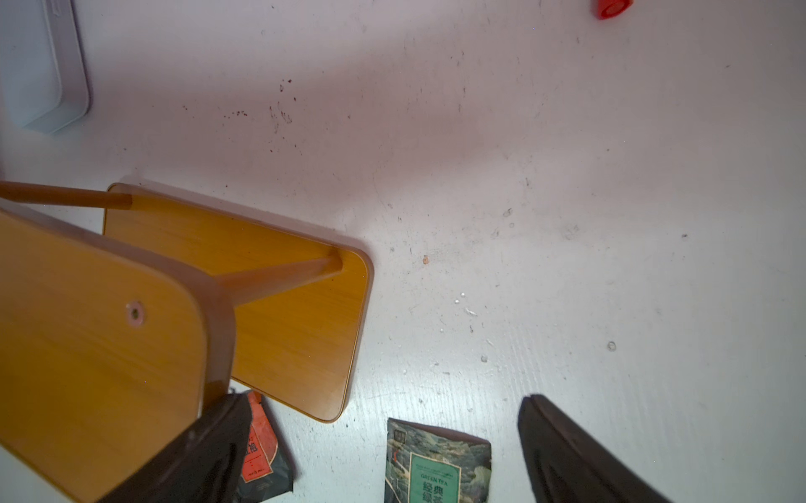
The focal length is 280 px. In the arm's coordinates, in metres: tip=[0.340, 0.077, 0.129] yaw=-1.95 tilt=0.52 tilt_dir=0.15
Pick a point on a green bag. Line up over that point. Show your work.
Green bag: pixel (435, 462)
Going straight down, the gripper lands at: (435, 321)
Error right in the image ≈ 0.001 m
Error up in the image ≈ -0.102 m
Image right, in the arm's axes = (cos(yaw), sin(yaw)) = (cos(-1.95), sin(-1.95)) = (-0.370, -0.929)
Image up, in the arm's axes = (-sin(yaw), cos(yaw)) = (0.929, -0.370)
Move = error right * image right + error up * image up = 0.001 * (-0.370, -0.929) + (-0.102) * (0.929, -0.370) = (-0.095, 0.037) m
New position = tip + move = (0.340, 0.077) + (-0.095, 0.037) = (0.245, 0.114) m
Length of the move = sqrt((-0.095)^2 + 0.037^2) = 0.102 m
Already lined up (within 0.02 m)? 0.102 >= 0.02, so no
